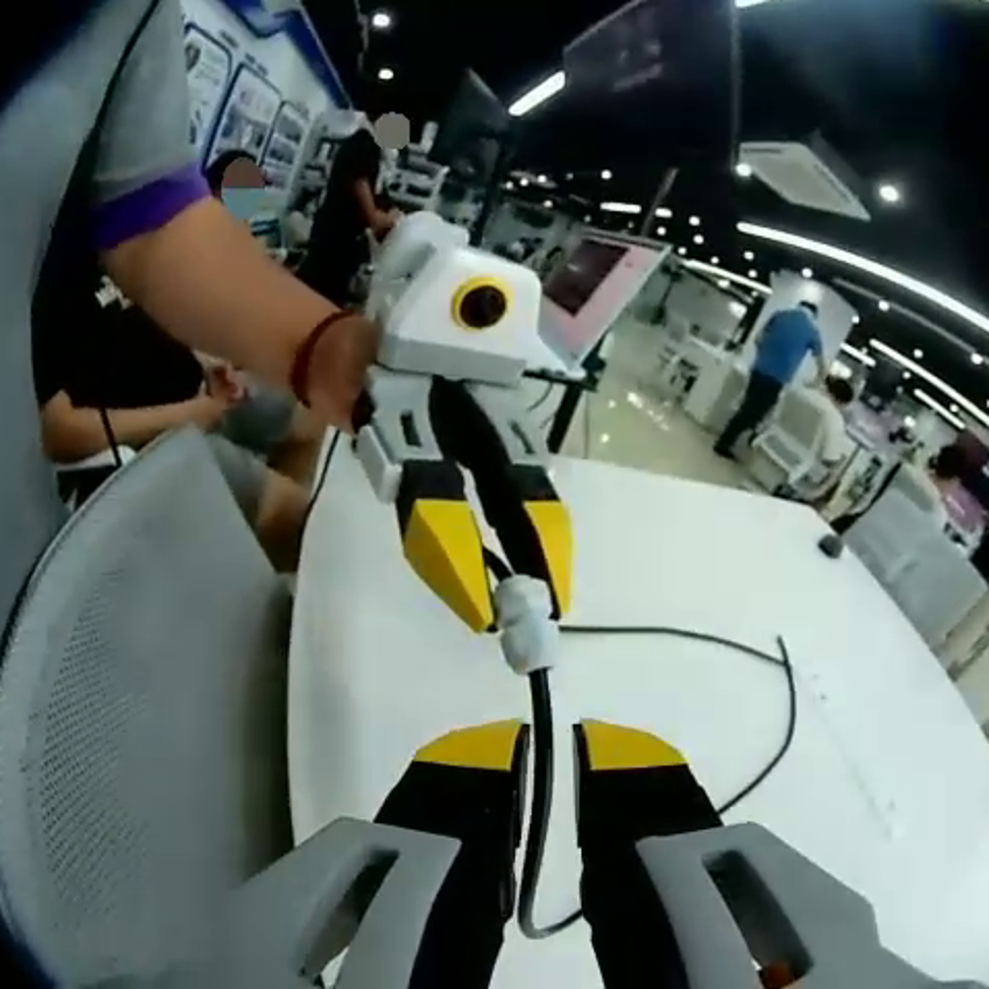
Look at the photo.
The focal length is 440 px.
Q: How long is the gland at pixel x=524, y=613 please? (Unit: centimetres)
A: 3.3 centimetres
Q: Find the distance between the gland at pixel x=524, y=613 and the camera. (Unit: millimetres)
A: 144 millimetres
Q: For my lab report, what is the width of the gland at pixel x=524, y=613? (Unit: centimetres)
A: 1.7 centimetres
